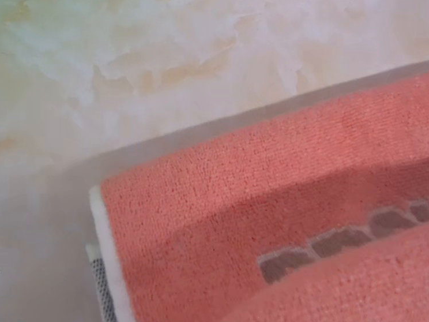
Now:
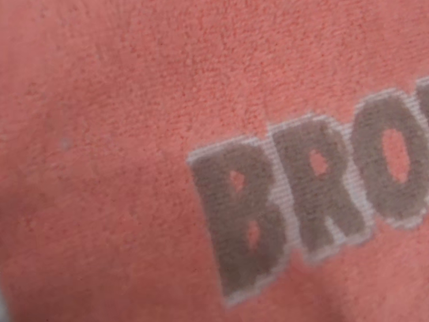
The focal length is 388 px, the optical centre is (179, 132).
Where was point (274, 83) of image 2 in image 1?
[296, 210]
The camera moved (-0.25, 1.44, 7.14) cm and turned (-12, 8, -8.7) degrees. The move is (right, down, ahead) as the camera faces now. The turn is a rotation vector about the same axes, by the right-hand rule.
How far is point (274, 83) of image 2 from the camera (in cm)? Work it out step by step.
Match in image 1: (296, 210)
Lens distortion: small, but non-square pixels can throw off triangulation
Depth ≈ 11.3 cm
